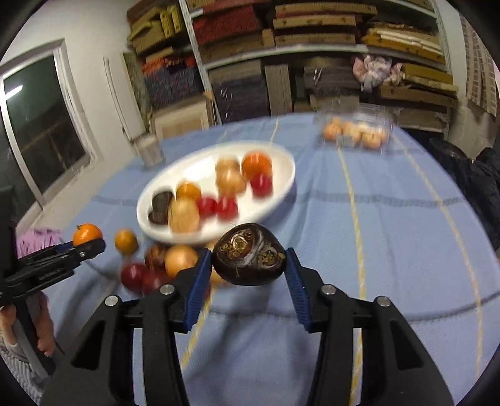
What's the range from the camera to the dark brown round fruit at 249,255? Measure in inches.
Roughly 4.4in
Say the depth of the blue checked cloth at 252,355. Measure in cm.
Roughly 12.3cm
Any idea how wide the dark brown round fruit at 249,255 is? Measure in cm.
Roughly 4.2cm
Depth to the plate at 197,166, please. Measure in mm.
Roughly 382mm
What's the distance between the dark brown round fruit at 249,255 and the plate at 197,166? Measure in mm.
Roughly 310mm
